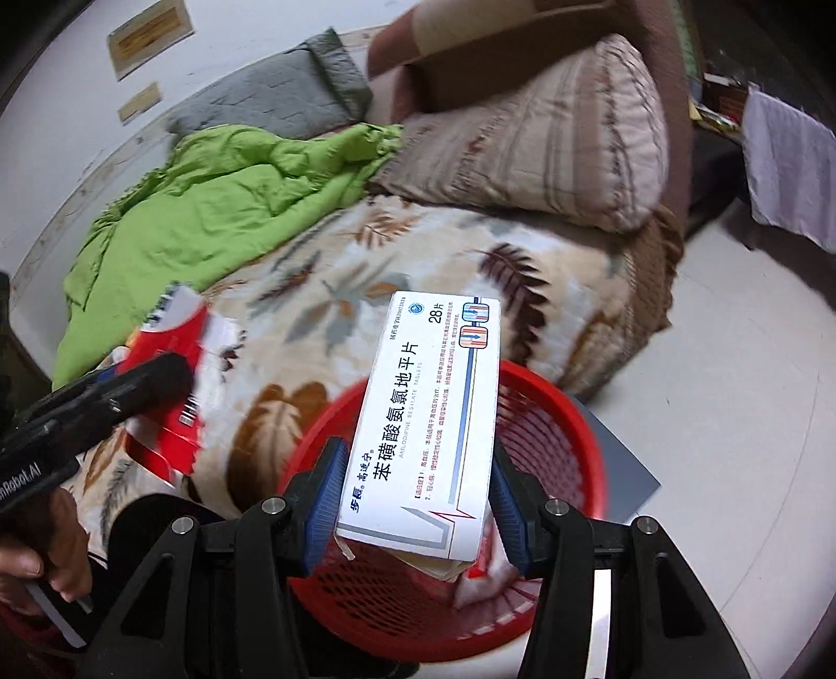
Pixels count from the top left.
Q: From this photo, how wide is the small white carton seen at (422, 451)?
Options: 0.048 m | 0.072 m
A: 0.048 m
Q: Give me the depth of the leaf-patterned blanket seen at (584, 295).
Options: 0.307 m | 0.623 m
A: 0.307 m
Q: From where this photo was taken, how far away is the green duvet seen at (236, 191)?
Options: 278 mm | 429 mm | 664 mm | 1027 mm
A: 664 mm
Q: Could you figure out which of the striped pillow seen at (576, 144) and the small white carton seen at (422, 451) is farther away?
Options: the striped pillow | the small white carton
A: the striped pillow
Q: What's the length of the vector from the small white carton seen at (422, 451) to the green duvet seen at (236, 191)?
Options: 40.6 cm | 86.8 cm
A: 86.8 cm
